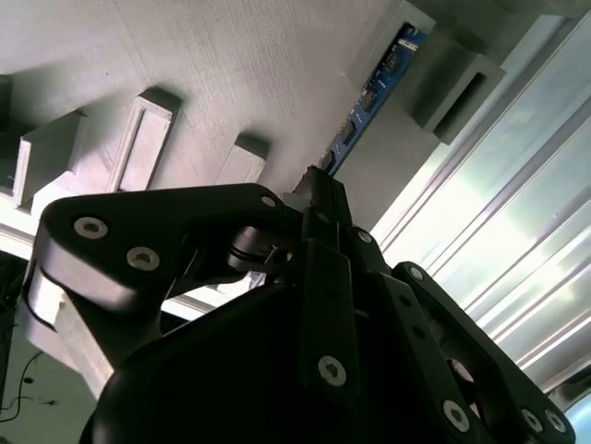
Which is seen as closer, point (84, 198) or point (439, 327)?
point (84, 198)

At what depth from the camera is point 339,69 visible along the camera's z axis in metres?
0.164

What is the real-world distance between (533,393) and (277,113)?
0.469 feet

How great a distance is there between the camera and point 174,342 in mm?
66

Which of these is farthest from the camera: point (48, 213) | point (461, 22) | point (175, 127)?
point (175, 127)

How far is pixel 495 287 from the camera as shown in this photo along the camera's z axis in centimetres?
23.9

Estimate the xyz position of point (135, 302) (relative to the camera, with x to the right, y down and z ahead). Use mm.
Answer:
(-31, 16, 70)

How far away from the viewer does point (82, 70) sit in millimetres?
165

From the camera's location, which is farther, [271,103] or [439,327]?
[271,103]

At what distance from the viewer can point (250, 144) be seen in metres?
0.180

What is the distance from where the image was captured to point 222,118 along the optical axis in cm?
17.6

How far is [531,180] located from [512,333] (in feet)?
0.406

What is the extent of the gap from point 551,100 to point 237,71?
0.151 meters

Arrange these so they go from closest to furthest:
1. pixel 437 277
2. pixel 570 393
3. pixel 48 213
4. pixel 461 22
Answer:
pixel 48 213 → pixel 461 22 → pixel 437 277 → pixel 570 393

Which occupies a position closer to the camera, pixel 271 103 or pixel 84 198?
pixel 84 198

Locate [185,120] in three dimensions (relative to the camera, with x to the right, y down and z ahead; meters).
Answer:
(-0.053, -0.048, 0.177)

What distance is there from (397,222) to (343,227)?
9.1 cm

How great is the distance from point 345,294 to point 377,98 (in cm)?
9.2

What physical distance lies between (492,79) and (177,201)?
0.128 meters

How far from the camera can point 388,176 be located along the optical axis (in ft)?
0.628

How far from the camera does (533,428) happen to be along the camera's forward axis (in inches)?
3.14

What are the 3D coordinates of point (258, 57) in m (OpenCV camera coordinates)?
(-0.016, -0.071, 0.161)

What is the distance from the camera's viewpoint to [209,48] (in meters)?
0.159
